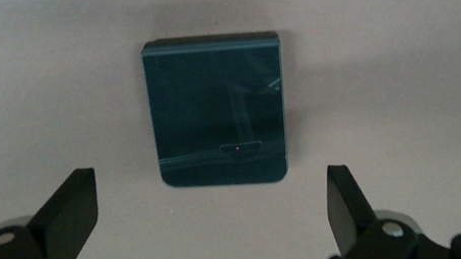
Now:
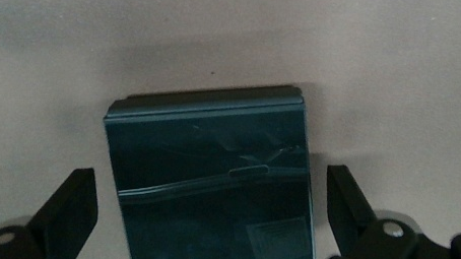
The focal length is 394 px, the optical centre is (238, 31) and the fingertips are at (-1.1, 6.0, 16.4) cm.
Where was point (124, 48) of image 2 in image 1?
[154, 5]
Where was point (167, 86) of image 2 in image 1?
[184, 32]
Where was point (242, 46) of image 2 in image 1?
[237, 3]
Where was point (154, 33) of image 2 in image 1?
out of view
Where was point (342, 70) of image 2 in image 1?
[307, 22]
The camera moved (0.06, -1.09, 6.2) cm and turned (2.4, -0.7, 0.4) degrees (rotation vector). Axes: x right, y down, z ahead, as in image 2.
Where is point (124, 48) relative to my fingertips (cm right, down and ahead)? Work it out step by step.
Match in image 1: (154, 5)
Lens distortion: small
With the camera's turn undone = (154, 5) rotated by (-2.4, 0.7, -0.4) degrees = (159, 22)
Shift in x = 159 − 124 = 35 px
Pixels from centre = 159 − 238 = -79 px
Depth = (focal length × move right − pixels from centre × move ahead) ÷ shift = (394 × 0.06 − (-79) × 6.2) ÷ 35 = (23.64 − (-489.8)) ÷ 35 = 513.44 ÷ 35 = 14.7 cm
Right of the camera = (x − centre x) × depth ÷ focal length = (124 − 238) × 14.7 ÷ 394 = -4.3 cm
Down from the camera = (y − centre y) × depth ÷ focal length = (48 − 31) × 14.7 ÷ 394 = 0.6 cm
Offset = (right, down, depth) − fingertips = (-4.3, 0.6, 14.7) − (-1.1, 6.0, 16.4) = (-3.2, -5.4, -1.7) cm
If I closed now, would that point be between the fingertips? no
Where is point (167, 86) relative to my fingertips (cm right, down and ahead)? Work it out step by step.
Match in image 1: (184, 32)
Lens distortion: small
With the camera's turn undone = (184, 32) rotated by (-2.4, 0.7, -0.4) degrees = (189, 49)
Shift in y = 49 − 86 = -37 px
Pixels from centre = 49 − 31 = 18 px
Depth = (focal length × move down − pixels from centre × move ahead) ÷ shift = (394 × (-1.09) − 18 × 6.2) ÷ (-37) = (-429.46 − 111.6) ÷ (-37) = -541.06 ÷ (-37) = 14.6 cm
Right of the camera = (x − centre x) × depth ÷ focal length = (167 − 238) × 14.6 ÷ 394 = -2.6 cm
Down from the camera = (y − centre y) × depth ÷ focal length = (86 − 31) × 14.6 ÷ 394 = 2.0 cm
Offset = (right, down, depth) − fingertips = (-2.6, 2.0, 14.6) − (-1.1, 6.0, 16.4) = (-1.5, -4.0, -1.8) cm
If I closed now, would that point be between the fingertips? no
